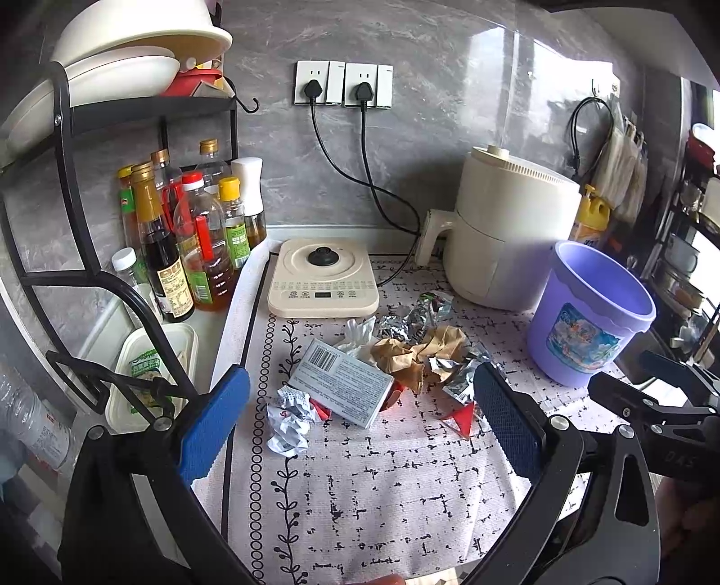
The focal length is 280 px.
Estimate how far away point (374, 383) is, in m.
0.281
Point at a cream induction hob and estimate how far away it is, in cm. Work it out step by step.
Pixel: (321, 277)
Edge pixels: (272, 278), (374, 278)
Span in the image = 374 - 272 = 102 px
True span ≈ 16.9 cm
Depth = focal length * true span / span in the image = 280 * 16.9 / 102 = 46.4 cm
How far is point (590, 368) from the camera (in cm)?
27.3
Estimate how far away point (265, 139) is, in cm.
44.8
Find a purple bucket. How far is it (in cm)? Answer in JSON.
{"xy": [593, 305], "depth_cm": 23.4}
